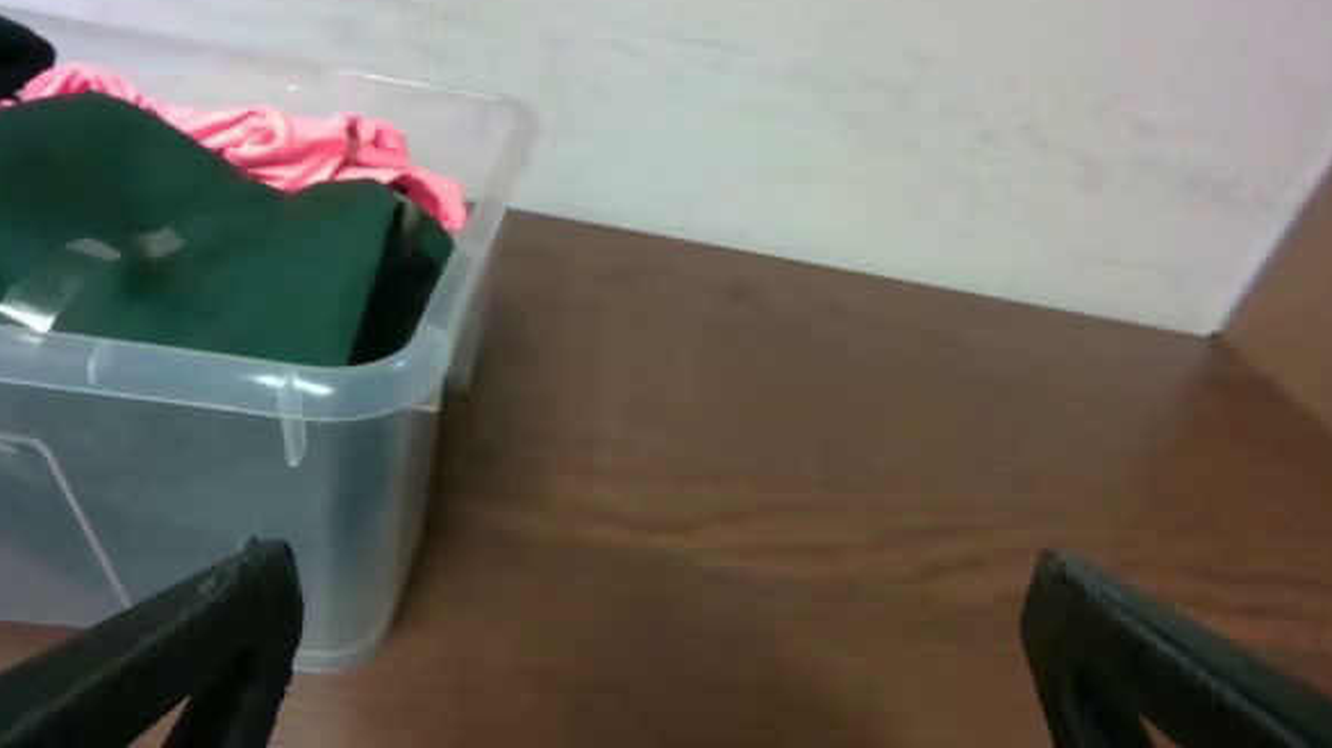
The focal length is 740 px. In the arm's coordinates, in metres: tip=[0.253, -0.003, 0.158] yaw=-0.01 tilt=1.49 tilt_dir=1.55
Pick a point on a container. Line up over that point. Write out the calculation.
Container: at (371, 385)
Going straight down, the gripper lands: below the picture
Error right in the picture ≈ -0.067 m
Error up in the picture ≈ 0.083 m
Picture right, in the arm's axes = (cos(yaw), sin(yaw)) = (cos(-0.01), sin(-0.01)) = (1.000, -0.010)
Picture up, in the arm's axes = (-sin(yaw), cos(yaw)) = (0.010, 1.000)
Move = error right · picture right + error up · picture up = -0.067 · (1.000, -0.010) + 0.083 · (0.010, 1.000) = (-0.066, 0.084) m
New position = tip + move = (0.253, -0.003) + (-0.066, 0.084) = (0.187, 0.081) m
Distance to move = √((-0.066)² + 0.084²) = 0.107 m
Lined up to begin with (within 0.02 m)? 0.107 ≥ 0.02, so no
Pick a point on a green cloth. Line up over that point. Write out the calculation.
Green cloth: at (144, 248)
Going straight down, the gripper lands: below the picture
Error right in the picture ≈ -0.152 m
Error up in the picture ≈ 0.134 m
Picture right, in the arm's axes = (cos(yaw), sin(yaw)) = (cos(-0.01), sin(-0.01)) = (1.000, -0.010)
Picture up, in the arm's axes = (-sin(yaw), cos(yaw)) = (0.010, 1.000)
Move = error right · picture right + error up · picture up = -0.152 · (1.000, -0.010) + 0.134 · (0.010, 1.000) = (-0.151, 0.136) m
New position = tip + move = (0.253, -0.003) + (-0.151, 0.136) = (0.102, 0.133) m
Distance to move = √((-0.151)² + 0.136²) = 0.203 m
Lined up to begin with (within 0.02 m)? 0.203 ≥ 0.02, so no
